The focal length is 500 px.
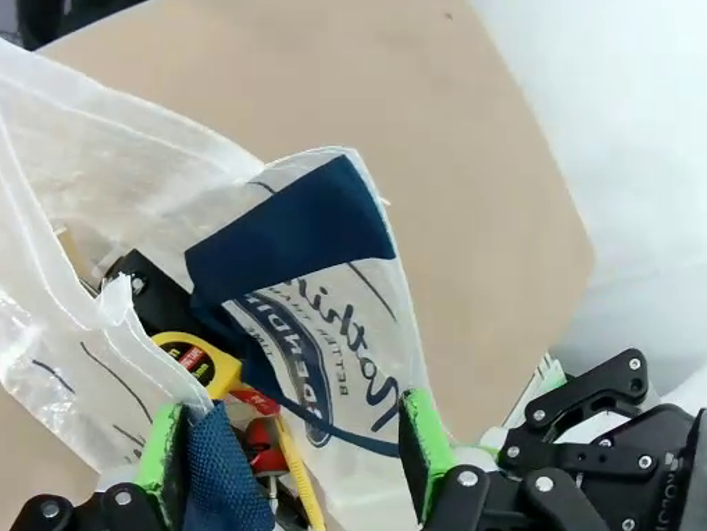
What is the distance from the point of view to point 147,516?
88 millimetres

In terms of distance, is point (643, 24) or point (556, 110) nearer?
point (643, 24)

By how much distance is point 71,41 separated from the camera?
329mm

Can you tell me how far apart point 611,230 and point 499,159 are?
2.430 ft

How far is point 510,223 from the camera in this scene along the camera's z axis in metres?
0.628

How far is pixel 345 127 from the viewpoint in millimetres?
477

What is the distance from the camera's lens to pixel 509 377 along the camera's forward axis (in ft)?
1.952

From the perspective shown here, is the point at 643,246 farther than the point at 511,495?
Yes

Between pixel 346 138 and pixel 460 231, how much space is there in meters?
0.175

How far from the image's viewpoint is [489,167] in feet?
2.011

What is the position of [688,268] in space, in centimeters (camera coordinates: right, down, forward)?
(85.3, 0.1, 108.4)

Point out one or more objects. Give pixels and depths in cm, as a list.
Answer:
- navy handle (220, 489): 13.5 cm

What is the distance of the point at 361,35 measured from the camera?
505 millimetres

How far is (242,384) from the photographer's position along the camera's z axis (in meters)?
0.277

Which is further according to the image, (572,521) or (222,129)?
(222,129)

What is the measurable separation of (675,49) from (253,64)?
0.904 m

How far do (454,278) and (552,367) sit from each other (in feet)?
1.384

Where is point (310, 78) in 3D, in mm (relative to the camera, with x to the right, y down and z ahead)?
(-39, -179, 459)
